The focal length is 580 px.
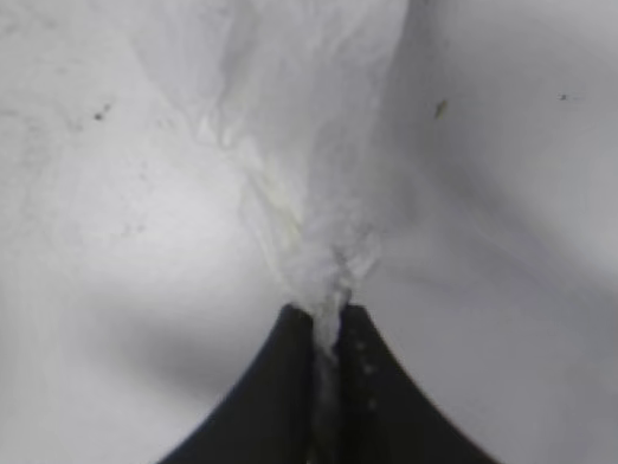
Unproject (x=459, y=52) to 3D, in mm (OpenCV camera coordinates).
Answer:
(38, -45, 144)

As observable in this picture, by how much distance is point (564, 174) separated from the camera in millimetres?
149

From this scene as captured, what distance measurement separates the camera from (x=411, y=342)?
15.2 centimetres

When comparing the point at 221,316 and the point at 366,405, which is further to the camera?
the point at 221,316

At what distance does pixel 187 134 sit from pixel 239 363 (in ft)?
0.196

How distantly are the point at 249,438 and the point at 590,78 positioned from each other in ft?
0.409

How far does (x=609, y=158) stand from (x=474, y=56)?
4.4 centimetres

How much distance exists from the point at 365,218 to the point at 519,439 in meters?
0.072

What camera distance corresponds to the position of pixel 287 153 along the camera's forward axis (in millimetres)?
139

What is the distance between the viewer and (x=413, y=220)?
0.148 m

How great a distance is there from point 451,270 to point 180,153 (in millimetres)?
75

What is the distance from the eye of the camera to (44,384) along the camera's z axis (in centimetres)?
15.0

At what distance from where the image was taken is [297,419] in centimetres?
8.2

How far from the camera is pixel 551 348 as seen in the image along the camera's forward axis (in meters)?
0.154

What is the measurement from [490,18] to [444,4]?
0.48 inches

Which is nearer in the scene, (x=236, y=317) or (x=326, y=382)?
(x=326, y=382)

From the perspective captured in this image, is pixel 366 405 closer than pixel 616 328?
Yes

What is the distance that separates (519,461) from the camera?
157mm

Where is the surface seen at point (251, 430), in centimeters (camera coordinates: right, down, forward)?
(-0.7, 2.5, 7.6)

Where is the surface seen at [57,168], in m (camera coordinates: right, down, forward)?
(-0.062, -0.016, 0.143)

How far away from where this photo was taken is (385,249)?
0.149 meters
